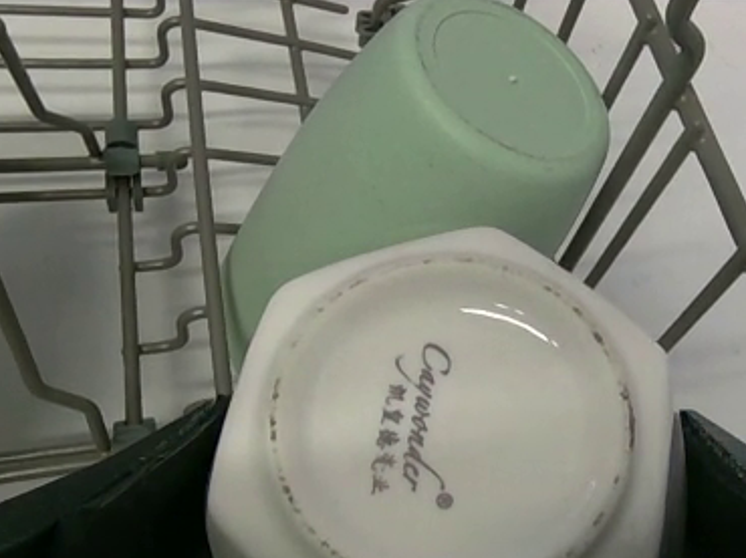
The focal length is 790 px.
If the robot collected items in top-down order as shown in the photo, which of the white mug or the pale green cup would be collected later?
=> The white mug.
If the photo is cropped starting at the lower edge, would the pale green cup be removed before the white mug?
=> No.
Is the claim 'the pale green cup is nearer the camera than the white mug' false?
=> Yes.
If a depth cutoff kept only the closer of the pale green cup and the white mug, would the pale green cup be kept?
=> No.
